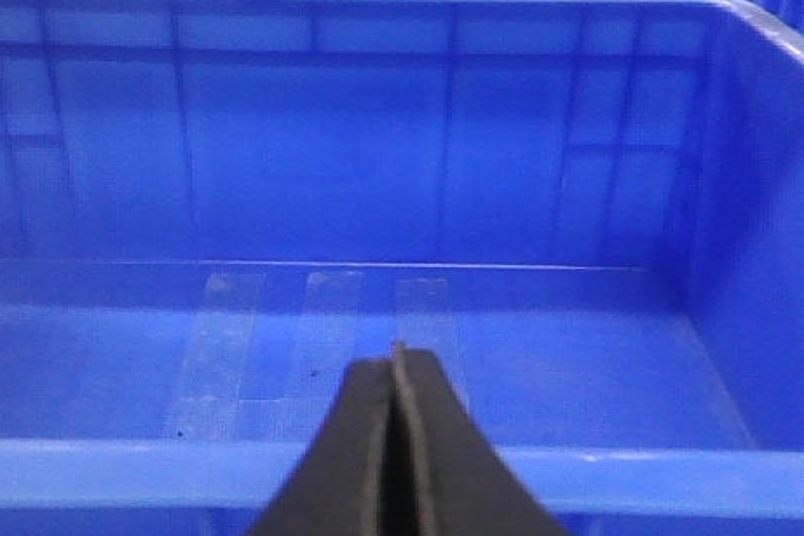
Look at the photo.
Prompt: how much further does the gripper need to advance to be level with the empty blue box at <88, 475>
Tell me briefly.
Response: 2.2 cm from the fingertips.

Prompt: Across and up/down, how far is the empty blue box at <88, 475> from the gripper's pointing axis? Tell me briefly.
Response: You'd move 5.2 cm to the left and 2.7 cm down.

